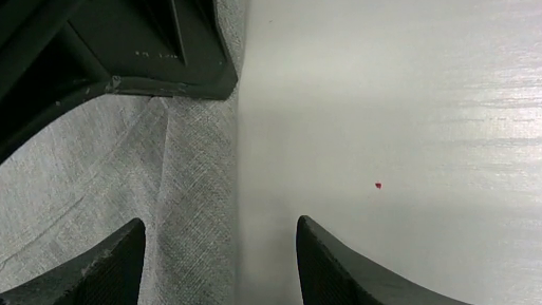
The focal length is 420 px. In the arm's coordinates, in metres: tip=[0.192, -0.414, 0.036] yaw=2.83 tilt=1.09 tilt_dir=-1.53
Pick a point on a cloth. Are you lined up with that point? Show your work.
Cloth: at (125, 157)
Going straight down, the gripper lands at: (229, 226)
Gap right in the picture: about -0.066 m
Gap up in the picture: about 0.032 m
Picture right, in the arm's axes = (cos(yaw), sin(yaw)) = (cos(2.83), sin(2.83)) = (-0.952, 0.307)
Picture up, in the arm's axes = (-sin(yaw), cos(yaw)) = (-0.307, -0.952)
Move = gap right * picture right + gap up * picture up = -0.066 * (-0.952, 0.307) + 0.032 * (-0.307, -0.952) = (0.053, -0.051) m
Target = tip + move = (0.192, -0.414) + (0.053, -0.051) = (0.245, -0.465) m
Distance to move = sqrt(0.053^2 + (-0.051)^2) = 0.074 m
Lined up (within 0.02 m)? 0.074 >= 0.02, so no
